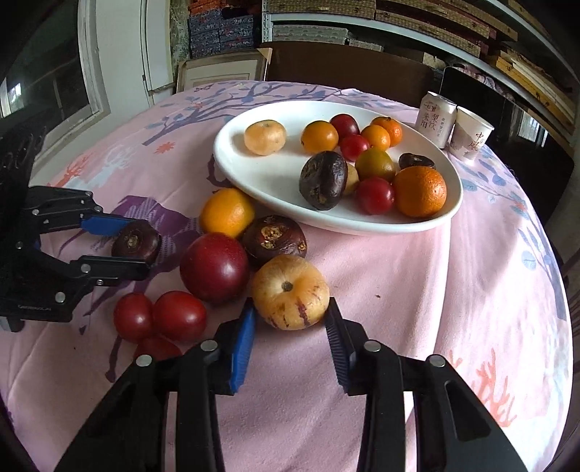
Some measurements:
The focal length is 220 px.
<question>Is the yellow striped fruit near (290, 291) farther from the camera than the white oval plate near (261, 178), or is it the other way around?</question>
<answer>the white oval plate</answer>
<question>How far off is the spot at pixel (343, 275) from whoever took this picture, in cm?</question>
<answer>about 14 cm</answer>
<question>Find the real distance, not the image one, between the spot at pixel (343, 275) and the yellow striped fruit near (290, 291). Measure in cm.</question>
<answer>about 5 cm</answer>
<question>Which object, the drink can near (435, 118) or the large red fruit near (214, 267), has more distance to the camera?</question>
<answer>the drink can</answer>
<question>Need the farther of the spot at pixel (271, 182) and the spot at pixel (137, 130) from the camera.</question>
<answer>the spot at pixel (137, 130)</answer>
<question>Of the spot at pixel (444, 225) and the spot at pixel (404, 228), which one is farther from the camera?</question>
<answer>the spot at pixel (444, 225)</answer>
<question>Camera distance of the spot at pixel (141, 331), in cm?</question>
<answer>about 10 cm</answer>
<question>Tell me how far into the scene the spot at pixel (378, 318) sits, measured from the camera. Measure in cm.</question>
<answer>about 13 cm</answer>
